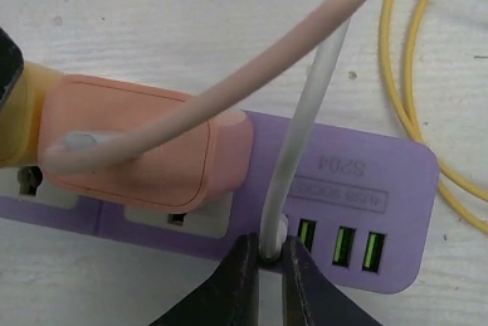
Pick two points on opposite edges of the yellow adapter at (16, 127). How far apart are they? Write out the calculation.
True size ≈ 2.5 cm
Opposite edges: (4, 166), (37, 65)
Size in pixels = √((37 − 4)² + (166 − 65)²) = 106 px
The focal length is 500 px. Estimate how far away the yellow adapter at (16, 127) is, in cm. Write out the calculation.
Distance = focal length × true size ÷ size in pixels = 500 × 2.5 ÷ 106 = 11.8 cm
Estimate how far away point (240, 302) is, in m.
0.094
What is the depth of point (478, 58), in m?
0.176
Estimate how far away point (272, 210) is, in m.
0.141
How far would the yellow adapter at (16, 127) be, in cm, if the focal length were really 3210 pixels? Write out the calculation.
Distance = focal length × true size ÷ size in pixels = 3210 × 2.5 ÷ 106 = 75.7 cm
